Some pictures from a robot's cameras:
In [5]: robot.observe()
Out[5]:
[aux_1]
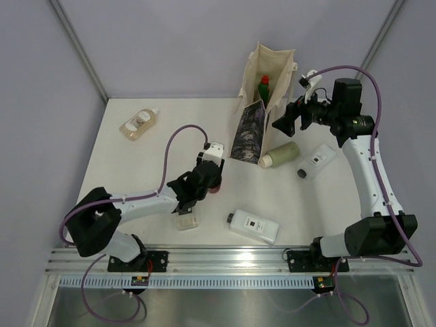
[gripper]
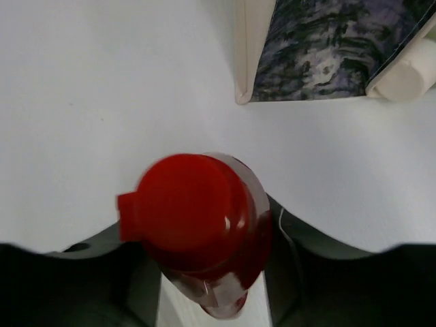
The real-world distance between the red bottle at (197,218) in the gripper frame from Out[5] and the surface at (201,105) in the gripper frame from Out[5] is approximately 9.0in.
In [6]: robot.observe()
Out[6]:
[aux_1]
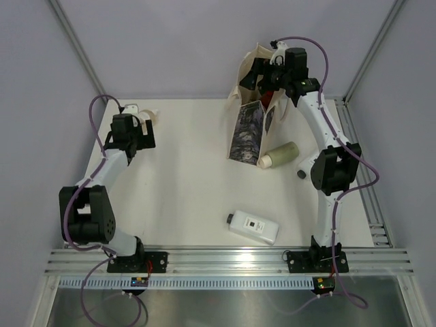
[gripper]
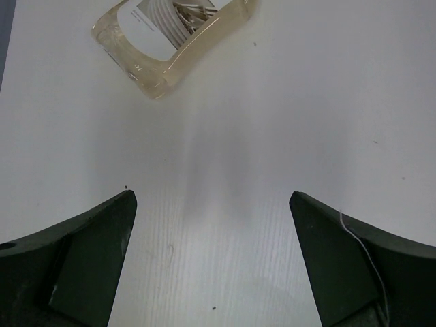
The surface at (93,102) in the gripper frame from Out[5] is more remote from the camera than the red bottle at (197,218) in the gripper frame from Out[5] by 8.9in.
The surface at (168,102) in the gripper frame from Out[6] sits 10.9in from the camera.
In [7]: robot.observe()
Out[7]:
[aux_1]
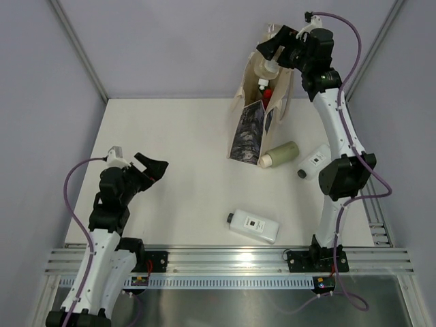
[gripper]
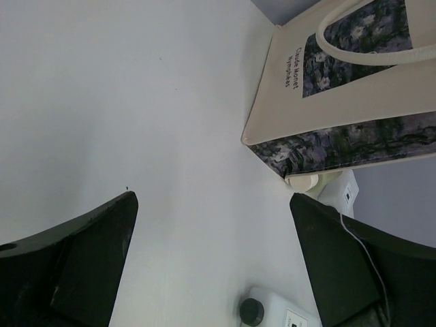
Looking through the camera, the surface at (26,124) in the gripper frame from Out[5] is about 11.7in away.
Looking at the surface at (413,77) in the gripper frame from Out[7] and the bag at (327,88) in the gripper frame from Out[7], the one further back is the bag at (327,88) in the gripper frame from Out[7].
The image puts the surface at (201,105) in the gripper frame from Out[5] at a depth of 11.3in.
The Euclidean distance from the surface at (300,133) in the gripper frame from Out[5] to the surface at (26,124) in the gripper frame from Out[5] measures 11.9in.
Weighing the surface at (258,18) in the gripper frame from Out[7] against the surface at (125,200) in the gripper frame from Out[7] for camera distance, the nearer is the surface at (125,200) in the gripper frame from Out[7].
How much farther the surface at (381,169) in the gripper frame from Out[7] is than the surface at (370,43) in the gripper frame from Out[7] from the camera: 17.6in.
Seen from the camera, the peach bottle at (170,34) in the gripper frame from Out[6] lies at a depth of 9.2in.
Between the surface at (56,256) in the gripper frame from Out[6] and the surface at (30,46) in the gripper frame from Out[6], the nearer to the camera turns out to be the surface at (56,256) in the gripper frame from Out[6].
